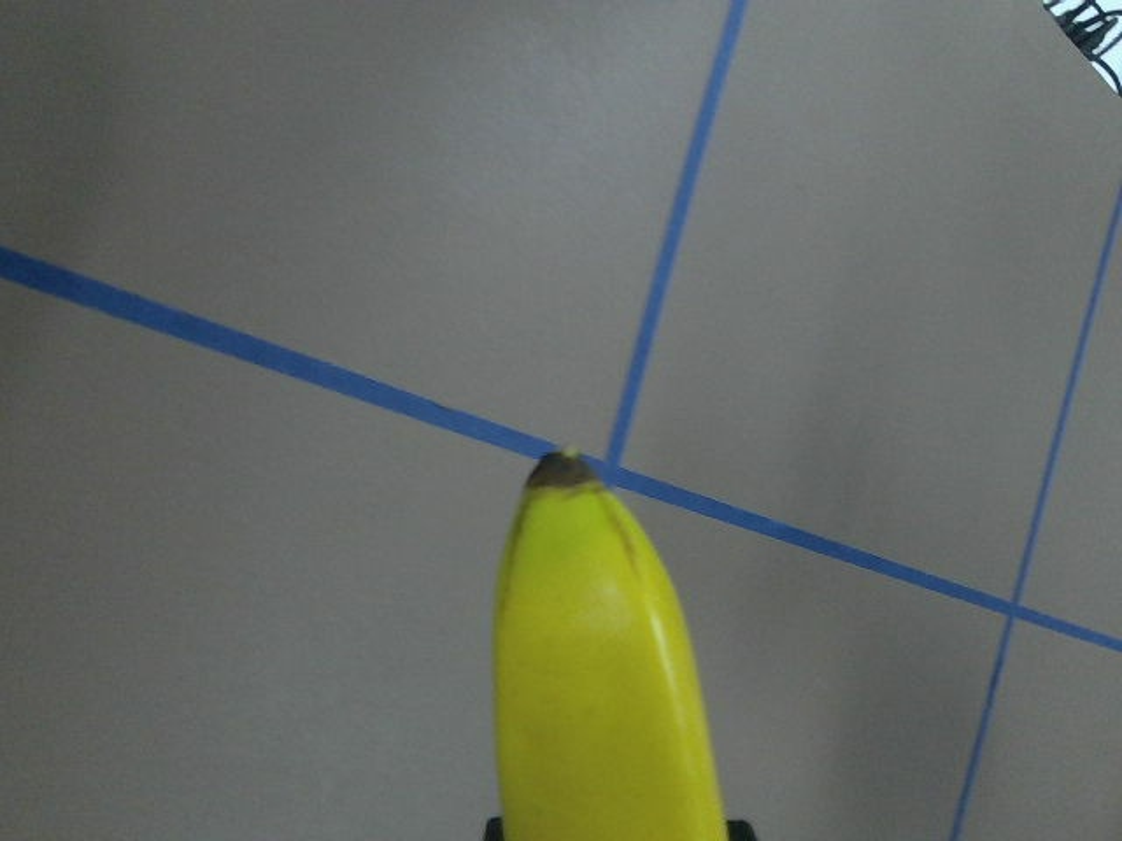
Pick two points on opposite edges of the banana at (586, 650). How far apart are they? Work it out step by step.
True span ≈ 3.2 cm
Opposite edges: (494, 659), (690, 641)
Apparent span = sqrt((690 - 494)^2 + (659 - 641)^2) = 197 px
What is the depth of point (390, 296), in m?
0.344
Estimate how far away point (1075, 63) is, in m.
0.578
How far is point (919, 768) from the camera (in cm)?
57.5
